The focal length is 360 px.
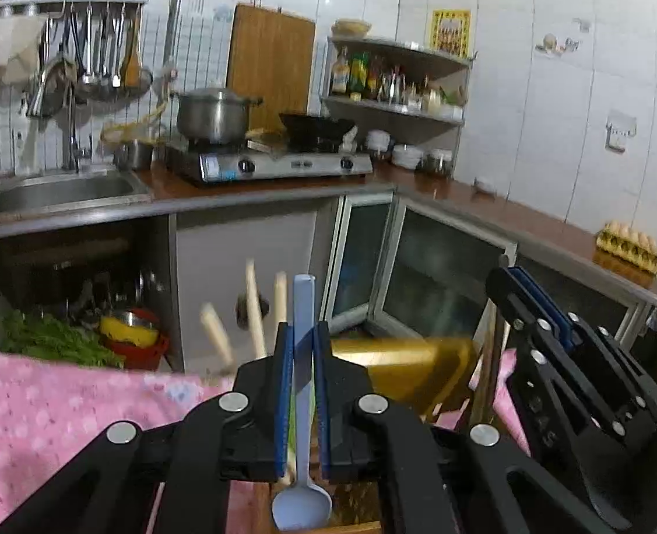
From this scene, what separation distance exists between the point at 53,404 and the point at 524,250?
1.245 m

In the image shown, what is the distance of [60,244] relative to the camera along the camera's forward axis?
732 mm

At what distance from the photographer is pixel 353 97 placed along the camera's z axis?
5.341 ft

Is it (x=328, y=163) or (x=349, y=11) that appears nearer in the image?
(x=328, y=163)

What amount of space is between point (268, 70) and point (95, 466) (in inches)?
64.84

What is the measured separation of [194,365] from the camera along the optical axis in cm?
113.6

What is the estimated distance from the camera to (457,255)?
1.311 m

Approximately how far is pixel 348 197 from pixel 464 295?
57.9 centimetres

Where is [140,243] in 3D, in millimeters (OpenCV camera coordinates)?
(-597, -71, 1034)

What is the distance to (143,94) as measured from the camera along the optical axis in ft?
3.655

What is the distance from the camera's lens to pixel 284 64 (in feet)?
4.747

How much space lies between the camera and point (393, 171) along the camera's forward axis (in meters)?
1.699

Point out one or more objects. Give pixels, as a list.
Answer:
- pale blue spoon [302,507]

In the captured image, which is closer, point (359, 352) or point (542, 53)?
point (359, 352)

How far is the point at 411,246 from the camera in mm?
1461

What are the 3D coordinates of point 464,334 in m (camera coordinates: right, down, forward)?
(0.536, 0.268, 1.328)

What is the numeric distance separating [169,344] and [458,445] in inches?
46.53

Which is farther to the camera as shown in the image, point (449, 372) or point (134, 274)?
point (134, 274)
